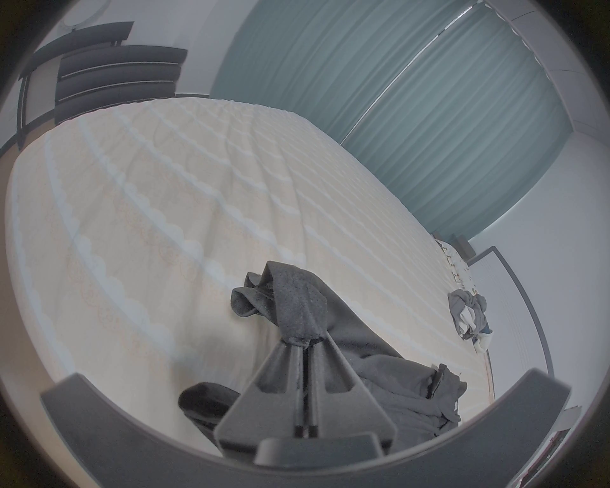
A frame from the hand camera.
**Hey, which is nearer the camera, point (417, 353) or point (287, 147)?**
point (417, 353)

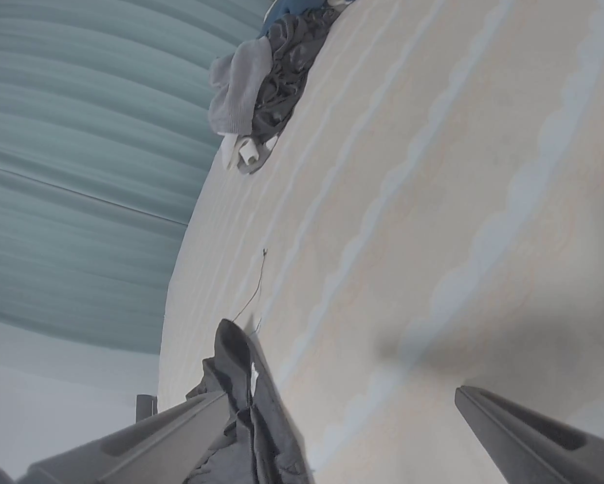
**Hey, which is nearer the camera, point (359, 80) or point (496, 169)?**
point (496, 169)

